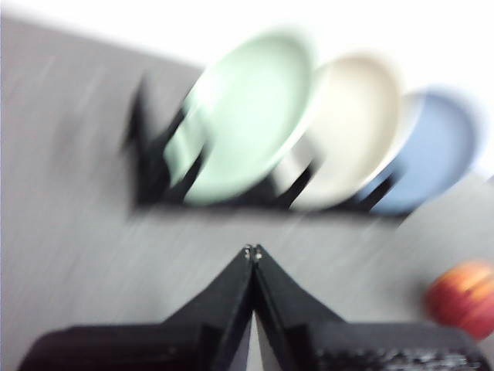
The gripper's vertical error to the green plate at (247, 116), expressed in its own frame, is 1.0 centimetres up.
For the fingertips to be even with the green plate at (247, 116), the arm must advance 26.4 centimetres.
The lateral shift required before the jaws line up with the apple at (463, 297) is 21.5 centimetres right.
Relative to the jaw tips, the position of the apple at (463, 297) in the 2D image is lower.
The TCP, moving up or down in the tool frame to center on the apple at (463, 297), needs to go 16.1 centimetres down.
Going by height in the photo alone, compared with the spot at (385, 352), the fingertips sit higher.
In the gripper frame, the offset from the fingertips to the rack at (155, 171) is 9.7 centimetres left, 3.7 centimetres down and 21.6 centimetres forward.
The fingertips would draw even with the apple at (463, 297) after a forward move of 18.2 centimetres.
